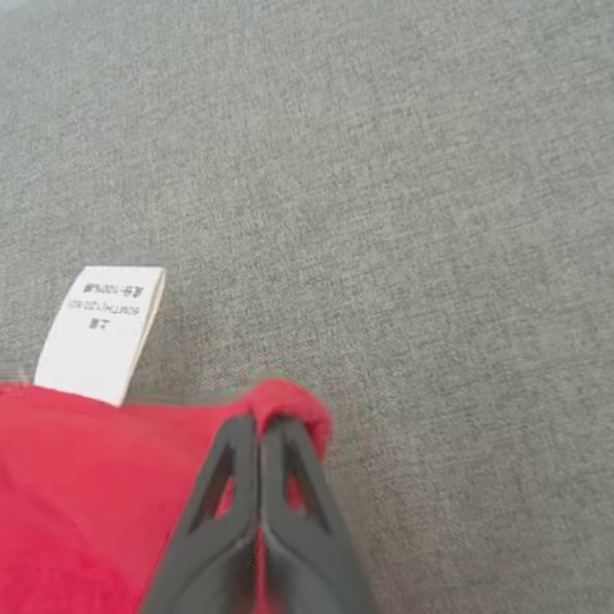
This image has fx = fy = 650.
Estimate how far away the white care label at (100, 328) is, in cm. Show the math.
True span: about 3.1 cm
Endpoints: (76, 393), (124, 267)
Apparent span = sqrt((124 - 76)^2 + (393 - 267)^2) = 135 px
Depth = focal length * true span / apparent span = 650 * 3.1 / 135 = 14.9 cm
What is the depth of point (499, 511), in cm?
13.1
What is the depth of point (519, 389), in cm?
13.8
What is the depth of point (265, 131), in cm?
19.2
